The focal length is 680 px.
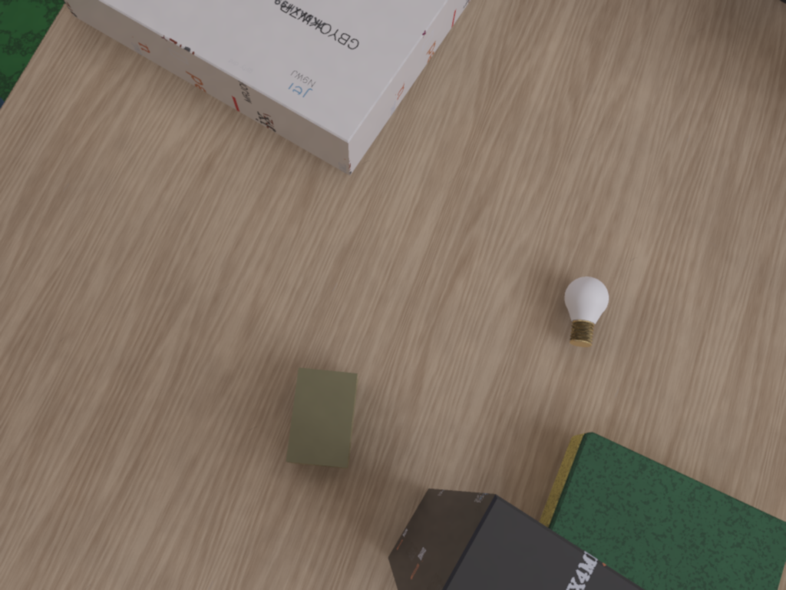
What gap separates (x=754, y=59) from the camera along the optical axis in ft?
1.39

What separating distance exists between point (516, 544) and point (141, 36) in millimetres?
345

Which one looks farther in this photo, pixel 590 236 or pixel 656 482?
pixel 590 236

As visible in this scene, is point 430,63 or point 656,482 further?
point 430,63

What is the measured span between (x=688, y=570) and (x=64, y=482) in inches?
12.03

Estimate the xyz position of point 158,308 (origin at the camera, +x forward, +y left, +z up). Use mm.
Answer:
(368, 127, -7)

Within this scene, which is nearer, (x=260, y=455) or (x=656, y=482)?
(x=656, y=482)

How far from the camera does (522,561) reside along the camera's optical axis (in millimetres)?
164

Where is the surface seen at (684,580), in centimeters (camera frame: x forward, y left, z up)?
(31.6, -13.5, -13.2)

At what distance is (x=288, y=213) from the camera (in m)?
0.39

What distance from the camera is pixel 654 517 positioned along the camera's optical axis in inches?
12.71

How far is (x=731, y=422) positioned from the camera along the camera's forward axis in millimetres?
364

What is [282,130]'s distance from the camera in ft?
1.28

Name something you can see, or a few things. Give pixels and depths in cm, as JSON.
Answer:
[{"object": "bulb", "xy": [585, 308], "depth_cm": 35.7}]

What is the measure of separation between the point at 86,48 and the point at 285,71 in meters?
0.14

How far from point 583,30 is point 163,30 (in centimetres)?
25.1

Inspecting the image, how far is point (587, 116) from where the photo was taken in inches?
16.12

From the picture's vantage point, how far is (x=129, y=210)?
1.254 ft
